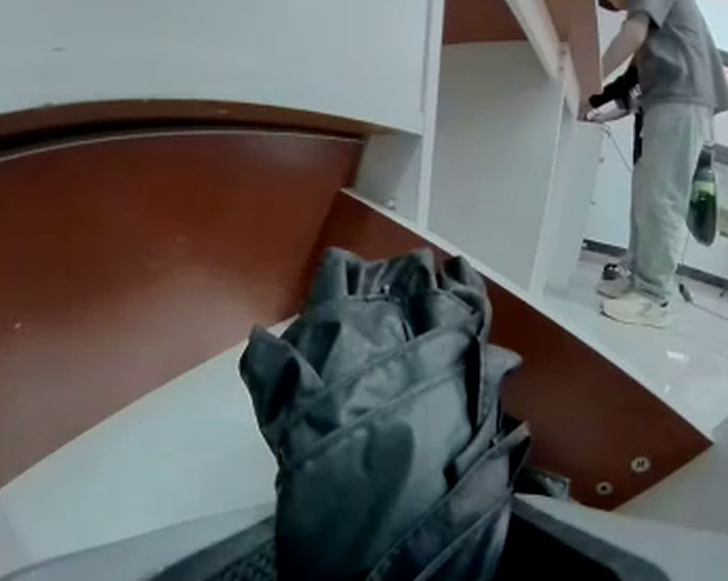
Operator: depth from camera for the umbrella seen at (379,445)
(Unit: cm)
Robot: 7.3 centimeters.
Operator: the depth at the spot at pixel (295,289)? (Unit: cm)
Robot: 22.3 centimeters.
Operator: Which is nearer to us in this shot, the spot at pixel (470,114) or the spot at pixel (440,222)?
Robot: The spot at pixel (470,114).
Operator: Is the spot at pixel (169,304) set back farther from the camera than the spot at pixel (419,209)? Answer yes or no.
Robot: No.
Operator: Give me the depth of the spot at pixel (327,190). (Unit: cm)
Robot: 19.6 centimeters.
Operator: the depth at the spot at pixel (466,190)? (Unit: cm)
Robot: 66.9 centimeters.
